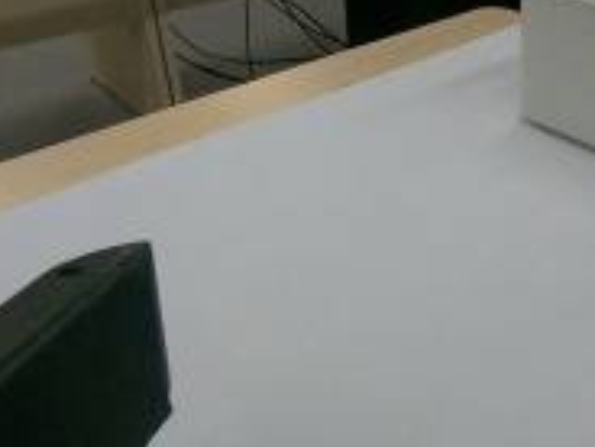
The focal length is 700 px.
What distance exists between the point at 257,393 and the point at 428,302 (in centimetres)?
8.7

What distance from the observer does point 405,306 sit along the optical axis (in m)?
0.319

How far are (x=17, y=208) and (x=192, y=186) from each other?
0.091 metres

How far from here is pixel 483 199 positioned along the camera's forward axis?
1.260ft

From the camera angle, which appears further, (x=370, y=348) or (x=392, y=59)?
(x=392, y=59)

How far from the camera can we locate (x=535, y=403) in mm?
263

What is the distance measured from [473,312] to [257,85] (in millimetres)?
324

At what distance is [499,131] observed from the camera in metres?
0.450

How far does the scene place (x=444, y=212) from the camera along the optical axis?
0.377 meters

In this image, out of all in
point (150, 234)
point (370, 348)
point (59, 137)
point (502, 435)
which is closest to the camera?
point (502, 435)

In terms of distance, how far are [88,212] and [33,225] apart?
0.027m

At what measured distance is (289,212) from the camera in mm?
391

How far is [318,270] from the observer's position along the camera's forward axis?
1.135 feet

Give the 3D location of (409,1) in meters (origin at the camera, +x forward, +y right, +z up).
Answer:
(1.646, 0.266, 0.527)

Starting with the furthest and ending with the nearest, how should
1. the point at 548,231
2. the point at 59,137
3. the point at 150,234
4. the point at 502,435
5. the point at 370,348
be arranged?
1. the point at 59,137
2. the point at 150,234
3. the point at 548,231
4. the point at 370,348
5. the point at 502,435

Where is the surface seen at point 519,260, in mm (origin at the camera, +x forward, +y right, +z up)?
(336, 110, -19)

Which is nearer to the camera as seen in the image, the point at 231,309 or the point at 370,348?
the point at 370,348

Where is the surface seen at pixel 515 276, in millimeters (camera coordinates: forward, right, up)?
(327, 105, -26)

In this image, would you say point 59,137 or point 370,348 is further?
point 59,137

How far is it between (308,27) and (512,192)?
6.664 feet

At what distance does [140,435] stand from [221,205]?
0.316 metres

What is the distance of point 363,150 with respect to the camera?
1.449 feet

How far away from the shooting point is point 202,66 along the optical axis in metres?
2.254
